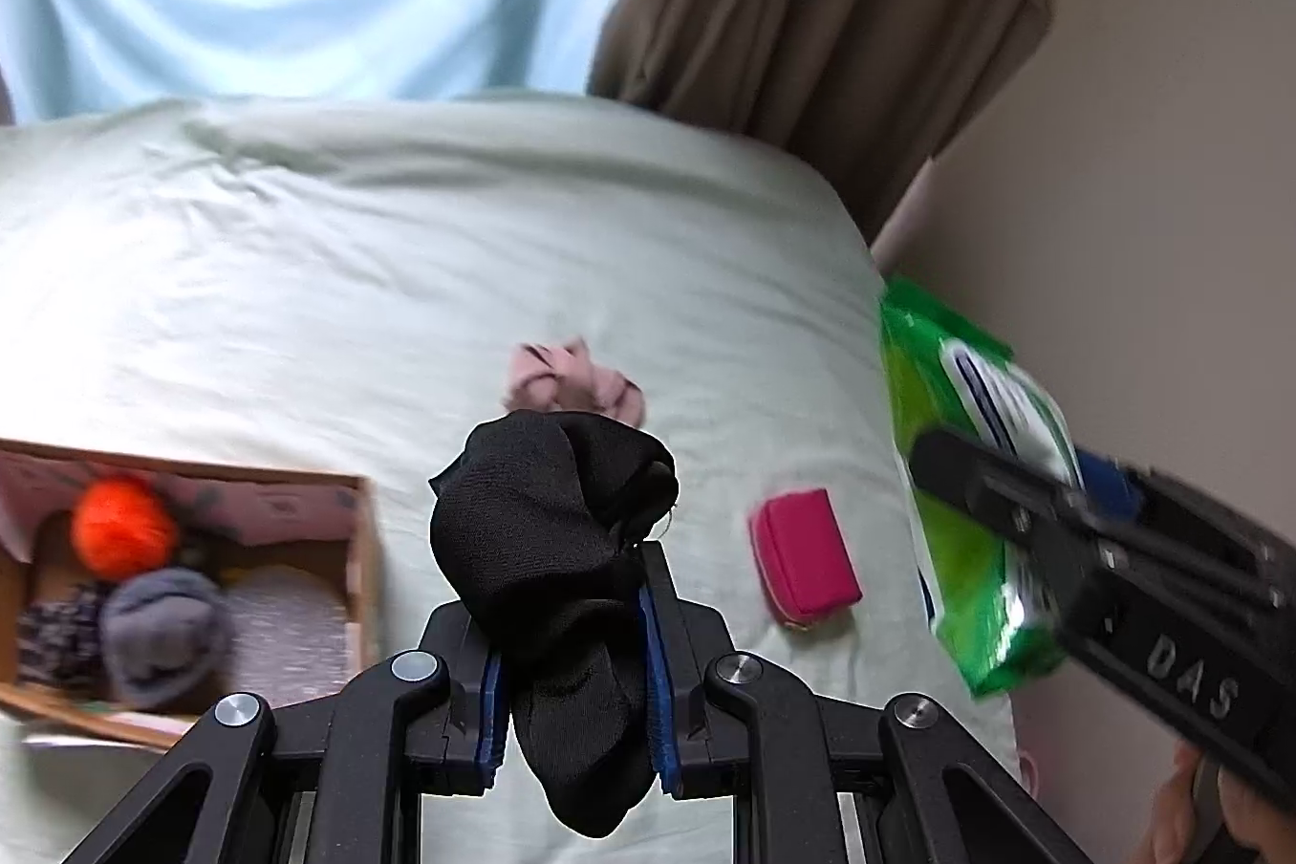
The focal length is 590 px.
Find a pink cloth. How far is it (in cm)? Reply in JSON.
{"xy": [572, 385], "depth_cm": 44.7}
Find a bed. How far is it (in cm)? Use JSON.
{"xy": [291, 281], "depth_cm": 49.4}
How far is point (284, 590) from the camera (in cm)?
34.6
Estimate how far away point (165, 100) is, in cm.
58.5
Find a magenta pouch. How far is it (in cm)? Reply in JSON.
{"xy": [802, 554], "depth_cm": 41.3}
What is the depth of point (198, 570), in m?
0.326
